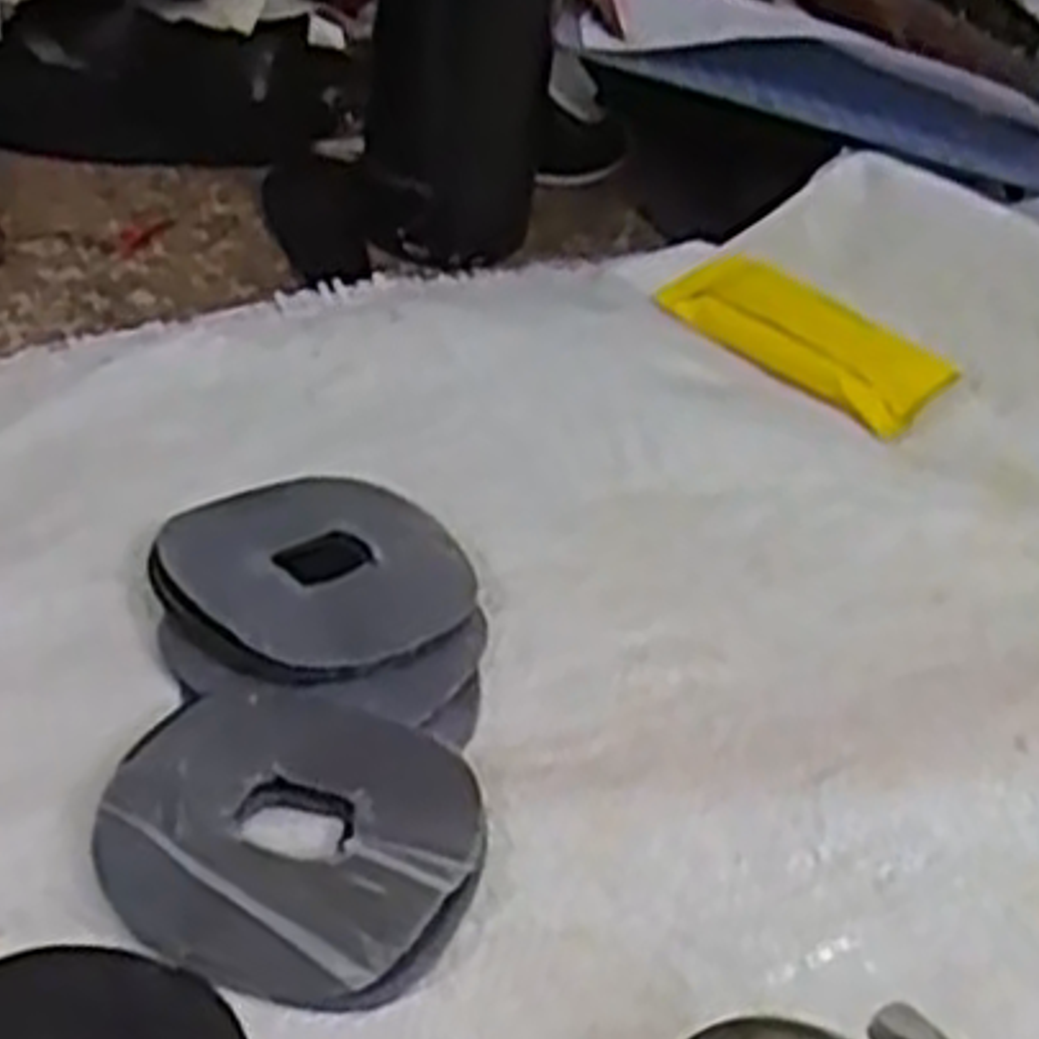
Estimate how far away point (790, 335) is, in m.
0.577
